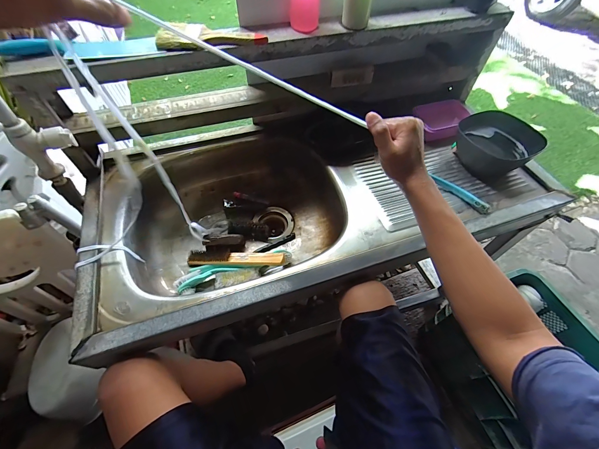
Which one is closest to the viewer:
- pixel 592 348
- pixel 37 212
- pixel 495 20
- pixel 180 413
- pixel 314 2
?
pixel 180 413

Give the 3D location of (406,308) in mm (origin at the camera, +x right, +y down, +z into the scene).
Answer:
(394, 306, 1029)

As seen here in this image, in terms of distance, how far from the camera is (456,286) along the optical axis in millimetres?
383

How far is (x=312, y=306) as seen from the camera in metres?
1.162

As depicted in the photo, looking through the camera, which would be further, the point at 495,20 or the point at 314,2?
the point at 495,20

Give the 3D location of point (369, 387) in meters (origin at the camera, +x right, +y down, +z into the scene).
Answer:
(0.112, 0.260, 0.448)

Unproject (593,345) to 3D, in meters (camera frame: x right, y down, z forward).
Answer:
(0.850, 0.350, 0.812)

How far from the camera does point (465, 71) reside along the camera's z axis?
2.391 ft

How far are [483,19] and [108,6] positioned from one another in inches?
28.89

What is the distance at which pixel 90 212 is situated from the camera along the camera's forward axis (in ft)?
1.903

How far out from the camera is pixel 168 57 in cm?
51.0

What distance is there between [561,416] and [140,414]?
49.2 cm

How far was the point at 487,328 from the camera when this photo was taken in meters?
0.353

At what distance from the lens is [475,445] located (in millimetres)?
887

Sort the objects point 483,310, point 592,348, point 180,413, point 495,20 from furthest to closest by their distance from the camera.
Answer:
point 592,348 → point 495,20 → point 180,413 → point 483,310

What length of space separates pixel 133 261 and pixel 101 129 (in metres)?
0.310

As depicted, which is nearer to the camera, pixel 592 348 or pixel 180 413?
pixel 180 413

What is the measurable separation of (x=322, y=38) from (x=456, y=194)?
43.2 centimetres

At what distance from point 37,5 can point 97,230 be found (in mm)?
445

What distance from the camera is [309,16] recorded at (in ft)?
1.758

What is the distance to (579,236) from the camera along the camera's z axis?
1421 mm

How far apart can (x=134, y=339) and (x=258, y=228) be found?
0.340 meters

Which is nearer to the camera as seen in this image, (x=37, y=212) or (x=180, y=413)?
(x=180, y=413)
